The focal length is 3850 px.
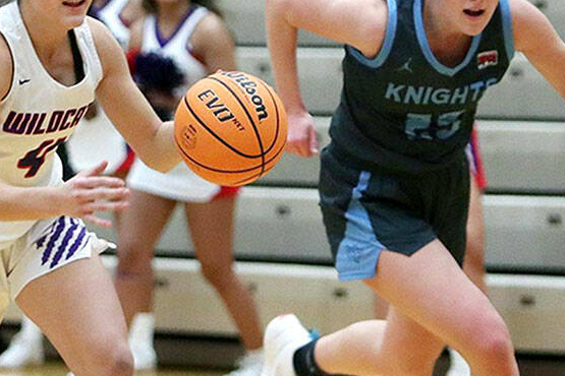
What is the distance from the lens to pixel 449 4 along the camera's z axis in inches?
368

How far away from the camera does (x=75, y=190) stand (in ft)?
25.9

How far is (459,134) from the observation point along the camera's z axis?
1007 cm

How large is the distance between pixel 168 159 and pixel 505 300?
25.9 feet

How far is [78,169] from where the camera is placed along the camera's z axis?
55.1ft

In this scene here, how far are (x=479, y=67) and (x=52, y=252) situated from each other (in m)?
1.34

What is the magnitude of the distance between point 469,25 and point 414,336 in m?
1.46

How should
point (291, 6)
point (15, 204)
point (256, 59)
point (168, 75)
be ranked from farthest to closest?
point (256, 59) > point (168, 75) > point (291, 6) > point (15, 204)

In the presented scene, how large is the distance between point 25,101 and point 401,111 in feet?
4.96

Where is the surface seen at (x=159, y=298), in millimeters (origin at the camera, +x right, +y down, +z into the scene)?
(-588, 528, 18382)

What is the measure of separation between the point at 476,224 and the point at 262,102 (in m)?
6.01

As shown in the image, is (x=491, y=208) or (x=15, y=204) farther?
(x=491, y=208)

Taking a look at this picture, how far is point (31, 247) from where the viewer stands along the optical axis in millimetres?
8924

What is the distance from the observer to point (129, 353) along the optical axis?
869 cm

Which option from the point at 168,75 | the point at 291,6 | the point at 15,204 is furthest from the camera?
the point at 168,75

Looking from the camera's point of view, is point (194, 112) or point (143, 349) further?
point (143, 349)

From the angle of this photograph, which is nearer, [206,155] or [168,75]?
[206,155]

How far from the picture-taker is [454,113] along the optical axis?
32.3ft

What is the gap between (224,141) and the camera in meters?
8.77

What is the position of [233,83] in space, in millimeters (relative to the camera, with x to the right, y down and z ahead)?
(-113, -242, 8916)

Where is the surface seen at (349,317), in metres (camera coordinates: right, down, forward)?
(0.30, 0.59, 17.45)

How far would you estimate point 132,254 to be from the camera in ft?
54.5

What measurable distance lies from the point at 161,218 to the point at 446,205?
261 inches
